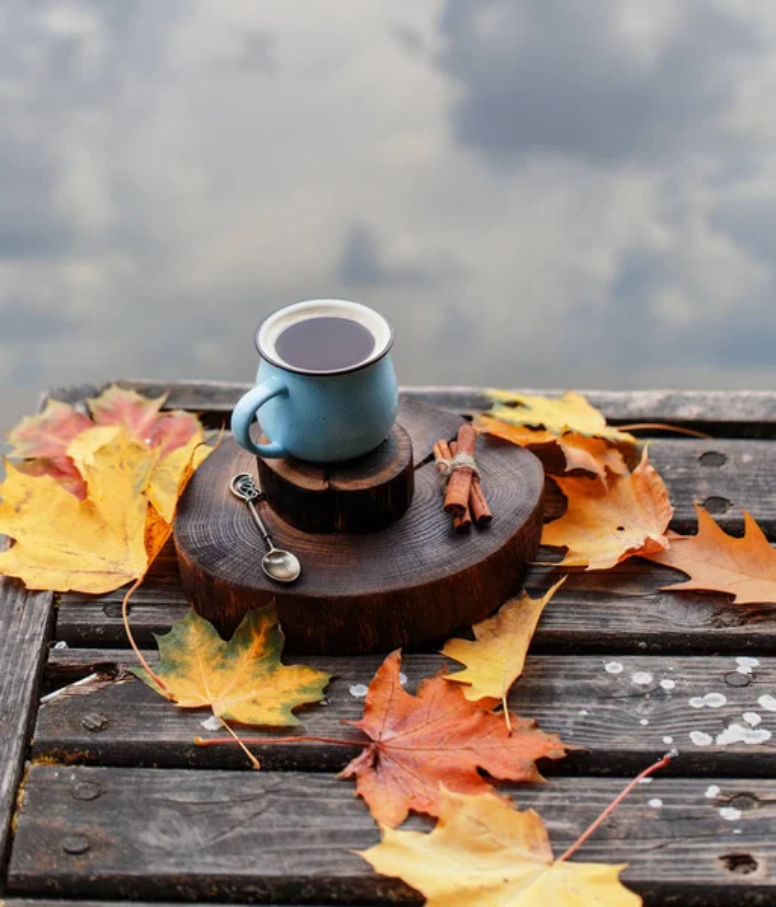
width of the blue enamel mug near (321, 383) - 106mm
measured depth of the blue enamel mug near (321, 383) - 1067mm
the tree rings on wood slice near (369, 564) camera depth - 1092mm
